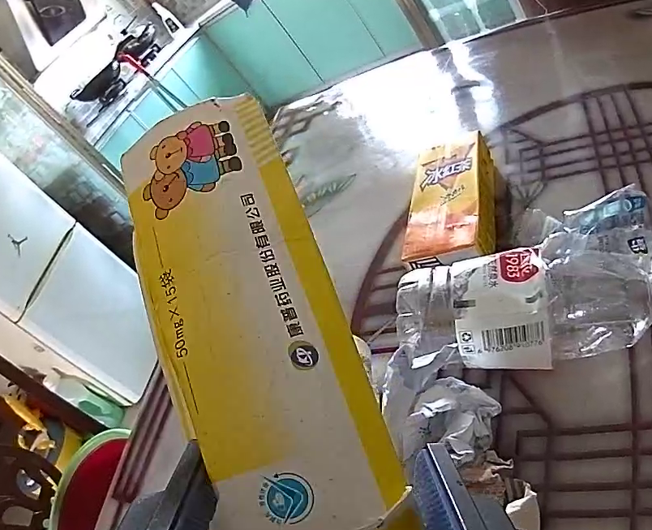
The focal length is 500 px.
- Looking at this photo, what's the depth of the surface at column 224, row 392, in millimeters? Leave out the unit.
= 108
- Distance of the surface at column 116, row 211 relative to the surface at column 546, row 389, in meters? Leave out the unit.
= 1.949
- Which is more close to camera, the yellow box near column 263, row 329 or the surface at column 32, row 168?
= yellow box near column 263, row 329
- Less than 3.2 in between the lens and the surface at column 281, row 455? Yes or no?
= no
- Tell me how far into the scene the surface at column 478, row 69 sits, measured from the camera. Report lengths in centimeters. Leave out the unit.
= 52.7
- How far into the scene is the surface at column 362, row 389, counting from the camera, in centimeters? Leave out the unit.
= 11.3
